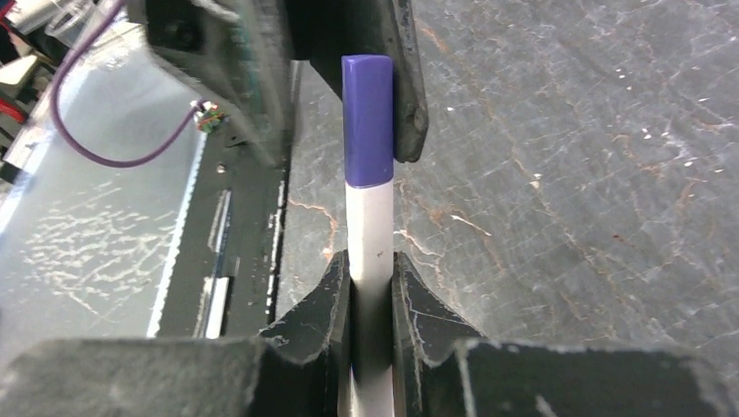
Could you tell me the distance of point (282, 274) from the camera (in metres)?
0.352

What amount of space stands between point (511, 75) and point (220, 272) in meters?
0.305

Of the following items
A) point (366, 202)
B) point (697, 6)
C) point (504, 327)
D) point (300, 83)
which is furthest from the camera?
point (300, 83)

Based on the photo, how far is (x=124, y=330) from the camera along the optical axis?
390 millimetres

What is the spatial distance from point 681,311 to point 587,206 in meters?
0.080

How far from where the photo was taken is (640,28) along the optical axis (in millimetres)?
332

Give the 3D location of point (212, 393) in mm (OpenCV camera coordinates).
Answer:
(-12, 14, 32)

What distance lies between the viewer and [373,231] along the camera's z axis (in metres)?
0.110

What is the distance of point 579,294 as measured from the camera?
249 mm

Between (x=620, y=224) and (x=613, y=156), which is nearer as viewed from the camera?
(x=620, y=224)

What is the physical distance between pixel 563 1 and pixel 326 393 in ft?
1.404

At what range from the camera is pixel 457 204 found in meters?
0.317

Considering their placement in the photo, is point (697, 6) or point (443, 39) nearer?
point (697, 6)

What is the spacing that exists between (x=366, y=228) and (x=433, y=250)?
0.203m

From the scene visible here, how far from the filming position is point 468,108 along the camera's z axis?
36.3cm

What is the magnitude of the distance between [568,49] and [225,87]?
33.1 centimetres

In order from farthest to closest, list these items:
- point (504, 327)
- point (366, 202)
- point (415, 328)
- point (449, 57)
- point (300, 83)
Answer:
point (300, 83)
point (449, 57)
point (504, 327)
point (366, 202)
point (415, 328)

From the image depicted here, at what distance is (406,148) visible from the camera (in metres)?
0.108

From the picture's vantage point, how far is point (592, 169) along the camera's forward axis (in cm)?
28.7

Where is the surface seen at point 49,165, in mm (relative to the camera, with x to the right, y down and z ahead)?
(-484, -64, 654)

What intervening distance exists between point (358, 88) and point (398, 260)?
0.189ft

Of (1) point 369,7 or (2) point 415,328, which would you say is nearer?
(2) point 415,328

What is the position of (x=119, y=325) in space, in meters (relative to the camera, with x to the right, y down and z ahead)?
(-0.230, 0.108, 0.397)
